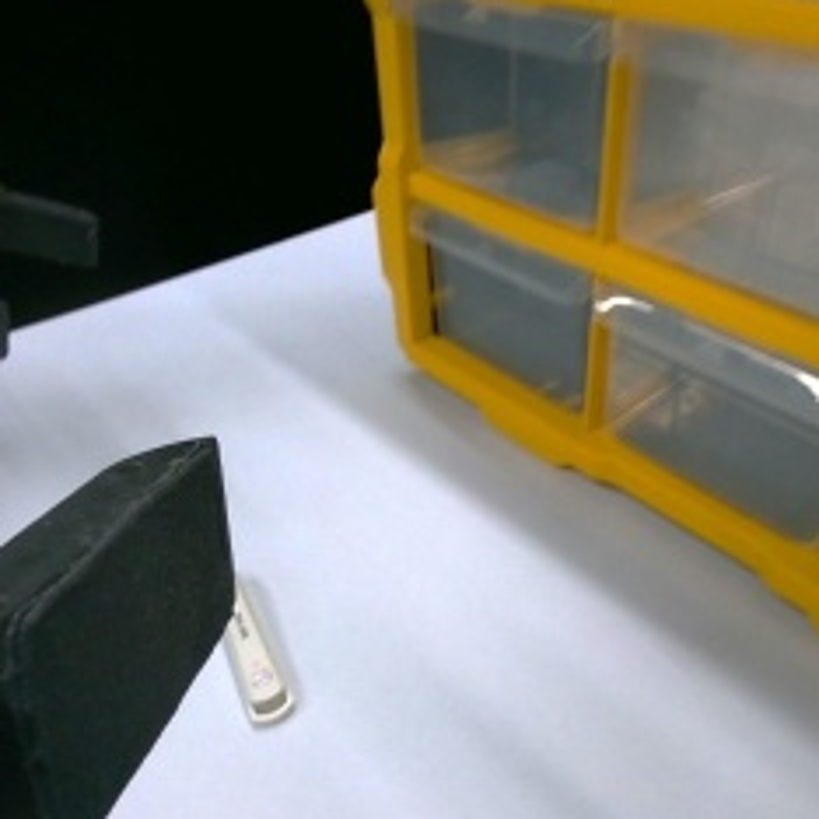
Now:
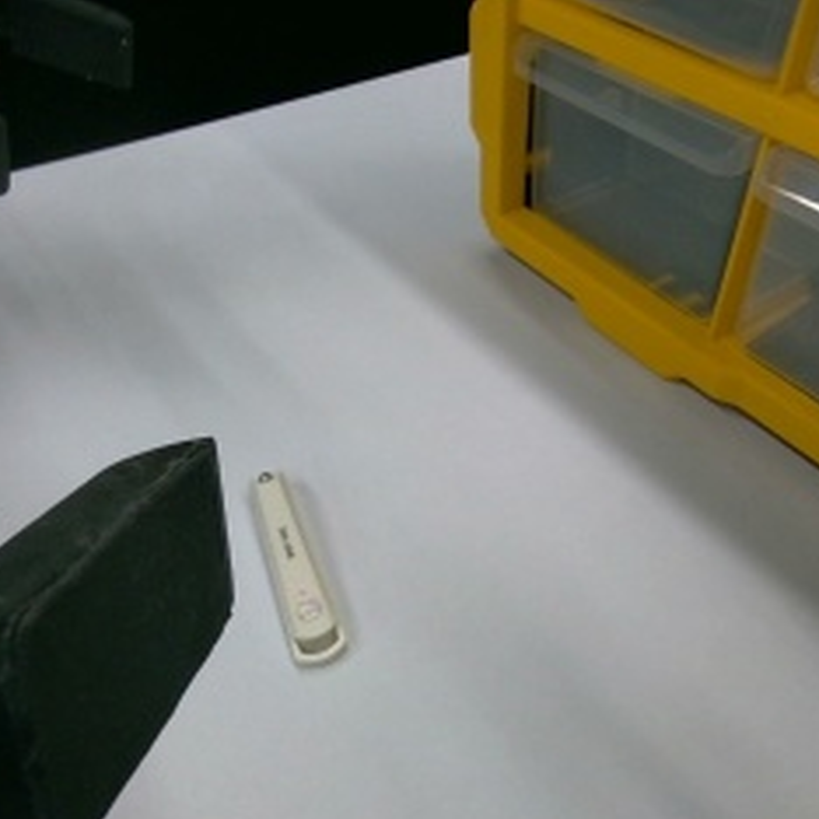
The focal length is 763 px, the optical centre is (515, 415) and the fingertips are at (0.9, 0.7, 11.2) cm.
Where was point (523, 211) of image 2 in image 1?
[432, 339]
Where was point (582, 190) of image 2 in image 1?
[476, 320]
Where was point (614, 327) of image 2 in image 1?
[512, 428]
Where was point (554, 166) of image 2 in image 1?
[453, 301]
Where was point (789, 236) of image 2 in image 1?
[626, 348]
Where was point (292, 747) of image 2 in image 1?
[249, 789]
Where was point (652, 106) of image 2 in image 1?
[514, 255]
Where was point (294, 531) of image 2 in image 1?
[248, 617]
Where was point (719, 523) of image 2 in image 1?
[602, 580]
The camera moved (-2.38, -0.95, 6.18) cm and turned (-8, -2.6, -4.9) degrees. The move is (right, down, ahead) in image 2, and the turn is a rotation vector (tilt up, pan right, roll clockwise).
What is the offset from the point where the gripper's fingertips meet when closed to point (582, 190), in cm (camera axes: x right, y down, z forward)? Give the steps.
Match in image 1: (476, 320)
Lens distortion: small
With the camera's turn undone = (476, 320) rotated by (8, 2.6, 4.9) degrees = (523, 208)
Shift in x = 523 - 582 = -59 px
Pixels from centre = 523 - 515 = 8 px
Depth = (focal length · move right - pixels from centre · move ahead) / shift = (763 · (-2.38) - 8 · 6.18) / (-59) = (-1815.94 - 49.44) / (-59) = -1865.38 / (-59) = 31.6 cm
Right of the camera = (x - centre x) · depth / focal length = (582 - 515) · 31.6 / 763 = 2.8 cm
Down from the camera = (y - centre y) · depth / focal length = (190 - 415) · 31.6 / 763 = -9.3 cm
Offset = (right, down, depth) - fingertips = (2.8, -9.3, 31.6) - (0.9, 0.7, 11.2) = (1.9, -10.0, 20.4) cm
Between the fingers? no
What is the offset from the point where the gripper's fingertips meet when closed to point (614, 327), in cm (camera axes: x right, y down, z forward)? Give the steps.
Match in image 1: (512, 428)
Lens distortion: small
With the camera's turn undone = (512, 428) rotated by (8, 2.6, 4.9) degrees = (550, 322)
Shift in x = 550 - 614 = -64 px
Pixels from centre = 550 - 515 = 35 px
Depth = (focal length · move right - pixels from centre · move ahead) / shift = (763 · (-2.38) - 35 · 6.18) / (-64) = (-1815.94 - 216.3) / (-64) = -2032.24 / (-64) = 31.8 cm
Right of the camera = (x - centre x) · depth / focal length = (614 - 515) · 31.8 / 763 = 4.1 cm
Down from the camera = (y - centre y) · depth / focal length = (327 - 415) · 31.8 / 763 = -3.7 cm
Offset = (right, down, depth) - fingertips = (4.1, -3.7, 31.8) - (0.9, 0.7, 11.2) = (3.2, -4.4, 20.6) cm
Between the fingers? no
